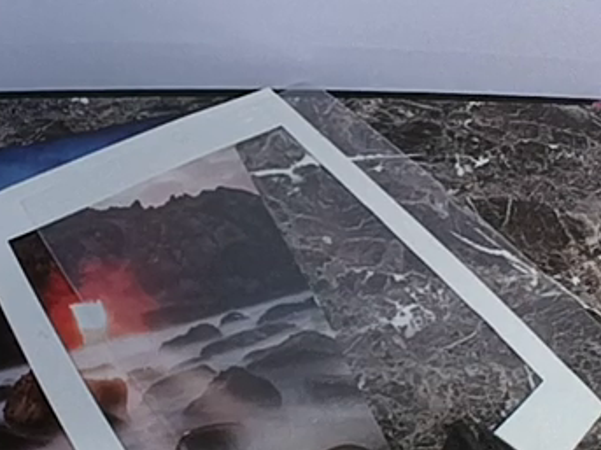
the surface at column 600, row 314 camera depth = 0.444 meters
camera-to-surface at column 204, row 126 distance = 0.508 meters
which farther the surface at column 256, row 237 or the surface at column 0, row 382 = the surface at column 256, row 237
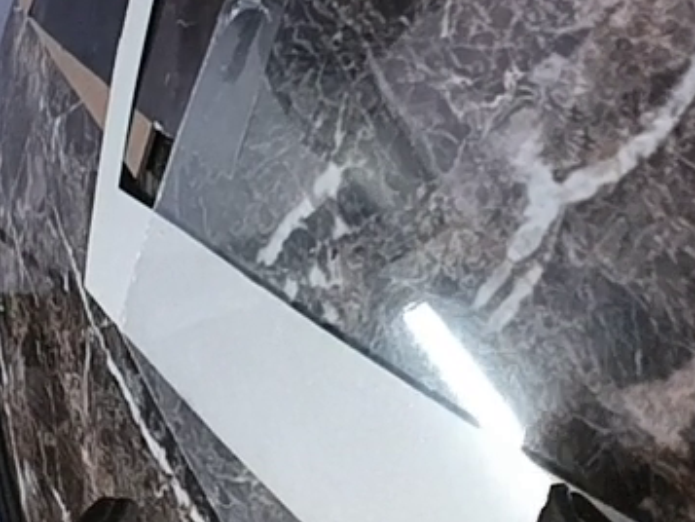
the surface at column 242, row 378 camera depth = 0.181 meters
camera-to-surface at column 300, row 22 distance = 0.166 meters
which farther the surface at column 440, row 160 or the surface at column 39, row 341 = the surface at column 39, row 341
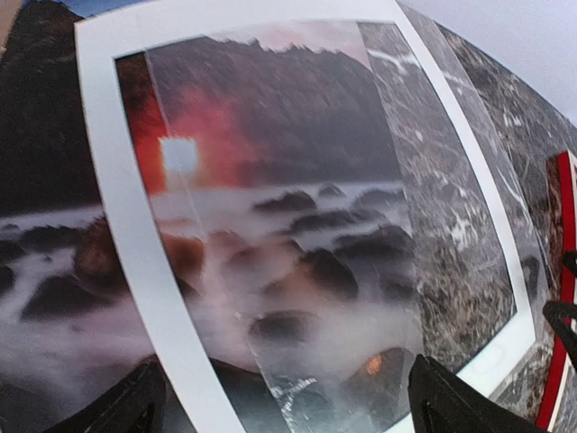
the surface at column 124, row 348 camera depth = 0.143 meters
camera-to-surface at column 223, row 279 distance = 0.164 meters
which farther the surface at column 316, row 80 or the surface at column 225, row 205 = the surface at column 316, row 80
